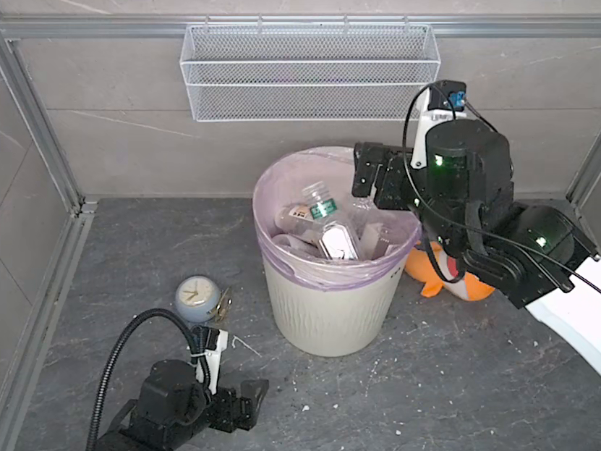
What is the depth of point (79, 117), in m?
1.09
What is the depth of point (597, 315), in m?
0.43
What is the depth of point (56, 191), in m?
1.21
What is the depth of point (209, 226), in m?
1.18
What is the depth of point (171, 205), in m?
1.21
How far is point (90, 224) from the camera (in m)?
1.20
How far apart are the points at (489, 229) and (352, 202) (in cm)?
43.9
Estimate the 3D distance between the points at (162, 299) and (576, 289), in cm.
79.8
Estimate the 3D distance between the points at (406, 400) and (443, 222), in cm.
51.6
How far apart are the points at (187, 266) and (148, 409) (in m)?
0.50
